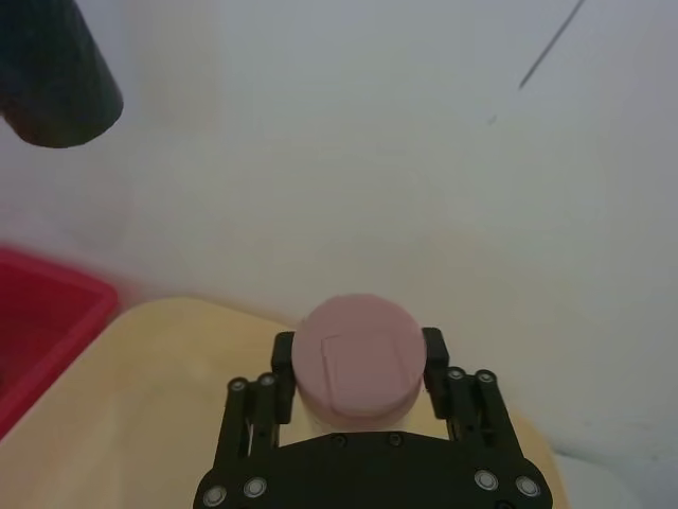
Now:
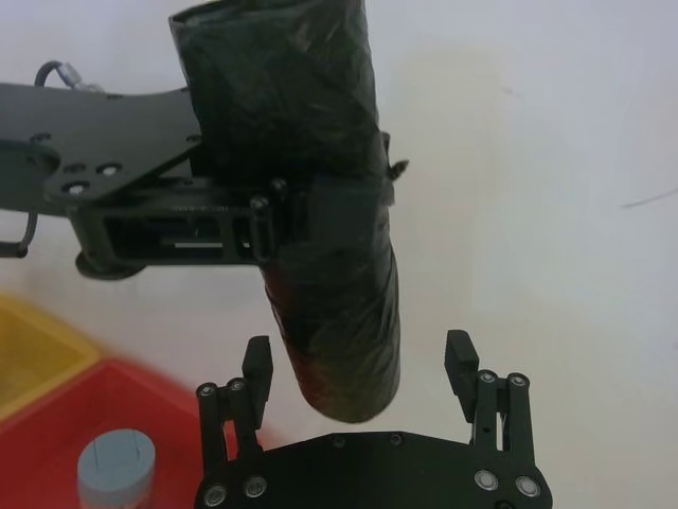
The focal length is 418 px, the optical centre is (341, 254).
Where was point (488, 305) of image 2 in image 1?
[316, 85]
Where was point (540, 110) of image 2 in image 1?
out of view
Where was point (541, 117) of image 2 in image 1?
out of view
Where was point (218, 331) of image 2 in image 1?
[46, 168]
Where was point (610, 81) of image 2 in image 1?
out of view
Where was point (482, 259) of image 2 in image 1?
[302, 29]
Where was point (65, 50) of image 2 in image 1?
out of view
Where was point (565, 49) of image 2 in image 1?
out of view
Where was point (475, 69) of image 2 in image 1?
out of view
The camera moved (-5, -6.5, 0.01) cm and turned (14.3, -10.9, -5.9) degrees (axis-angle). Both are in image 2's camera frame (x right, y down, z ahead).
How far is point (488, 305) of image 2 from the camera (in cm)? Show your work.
In image 1: (316, 85)
Lens distortion: small
Without the rotation = (316, 85) rotated by (-14.3, 10.9, 5.9) degrees = (407, 199)
Disparity in y = 199 − 305 = -106 px
Pixels from centre = 199 − 254 = -55 px
Depth = (focal length × move down − pixels from centre × move ahead) ÷ disparity = (418 × (-6.5) − (-55) × 0.01) ÷ (-106) = (-2717 − (-0.55)) ÷ (-106) = -2716.45 ÷ (-106) = 25.6 cm
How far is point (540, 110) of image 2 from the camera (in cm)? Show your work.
In image 1: out of view, so can't triangulate
Depth ≈ 21.2 cm
